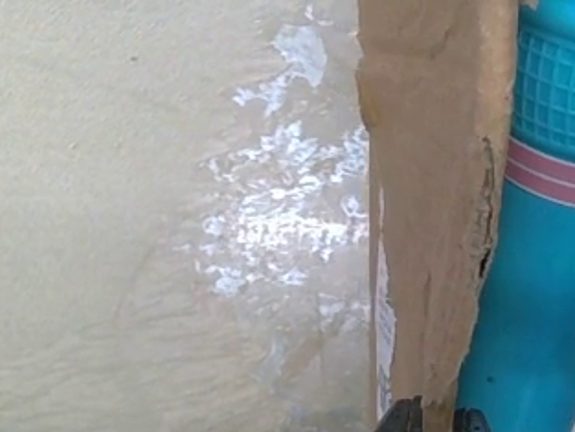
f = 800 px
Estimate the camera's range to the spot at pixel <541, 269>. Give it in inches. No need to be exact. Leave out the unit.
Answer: 6
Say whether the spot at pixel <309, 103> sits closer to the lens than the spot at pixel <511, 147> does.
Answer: no
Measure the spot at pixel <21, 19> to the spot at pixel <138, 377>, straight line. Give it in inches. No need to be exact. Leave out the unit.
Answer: 5
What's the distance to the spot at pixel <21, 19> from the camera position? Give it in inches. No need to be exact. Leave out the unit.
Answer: 11
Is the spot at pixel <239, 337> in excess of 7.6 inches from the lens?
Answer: yes
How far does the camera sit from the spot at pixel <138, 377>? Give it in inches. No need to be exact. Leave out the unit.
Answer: 13
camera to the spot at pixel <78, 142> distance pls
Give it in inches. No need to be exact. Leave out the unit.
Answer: 12
